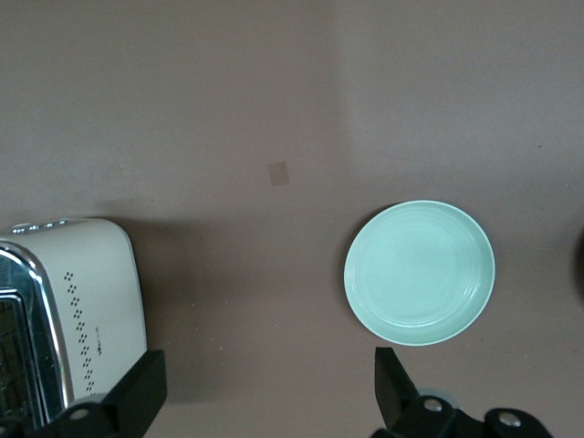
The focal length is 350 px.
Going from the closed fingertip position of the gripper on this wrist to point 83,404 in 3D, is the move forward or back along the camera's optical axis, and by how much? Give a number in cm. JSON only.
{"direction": "back", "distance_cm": 5.8}

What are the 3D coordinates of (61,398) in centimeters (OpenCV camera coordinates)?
(-22.1, 16.6, 33.3)

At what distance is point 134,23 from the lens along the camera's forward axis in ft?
1.482

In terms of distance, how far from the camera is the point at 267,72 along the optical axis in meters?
0.456

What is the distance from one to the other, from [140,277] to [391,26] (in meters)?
0.476

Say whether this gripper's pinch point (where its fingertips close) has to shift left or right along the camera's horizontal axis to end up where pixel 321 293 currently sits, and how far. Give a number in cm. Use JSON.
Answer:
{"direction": "right", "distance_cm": 4.8}

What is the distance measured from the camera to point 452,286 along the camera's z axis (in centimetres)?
48.3

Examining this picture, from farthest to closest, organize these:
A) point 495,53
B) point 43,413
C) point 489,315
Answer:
point 489,315 → point 495,53 → point 43,413

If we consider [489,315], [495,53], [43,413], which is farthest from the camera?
[489,315]

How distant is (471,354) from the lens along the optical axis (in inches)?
19.86

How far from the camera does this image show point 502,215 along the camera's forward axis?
47.5 centimetres

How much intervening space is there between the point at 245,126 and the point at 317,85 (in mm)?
108

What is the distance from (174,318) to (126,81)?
0.330 metres

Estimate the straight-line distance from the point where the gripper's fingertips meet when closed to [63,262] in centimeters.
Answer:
28.6

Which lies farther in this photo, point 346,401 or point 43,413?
point 346,401

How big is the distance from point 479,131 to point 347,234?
21.9 cm

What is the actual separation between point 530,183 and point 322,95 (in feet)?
0.987

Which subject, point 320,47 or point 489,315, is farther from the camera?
point 489,315

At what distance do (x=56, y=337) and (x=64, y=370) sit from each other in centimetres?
3.5

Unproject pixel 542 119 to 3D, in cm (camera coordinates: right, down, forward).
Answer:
(32.2, -13.4, 45.5)

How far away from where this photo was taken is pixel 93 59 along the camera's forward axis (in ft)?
1.506

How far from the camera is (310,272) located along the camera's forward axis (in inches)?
19.40

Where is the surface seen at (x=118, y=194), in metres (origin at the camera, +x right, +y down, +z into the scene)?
(-0.243, -0.039, 0.484)

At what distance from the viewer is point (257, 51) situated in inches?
17.83

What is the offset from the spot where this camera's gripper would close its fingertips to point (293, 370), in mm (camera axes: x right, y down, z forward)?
(8, 154, 351)

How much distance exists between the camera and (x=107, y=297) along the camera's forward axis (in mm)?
404

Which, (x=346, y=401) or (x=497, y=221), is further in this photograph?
(x=346, y=401)
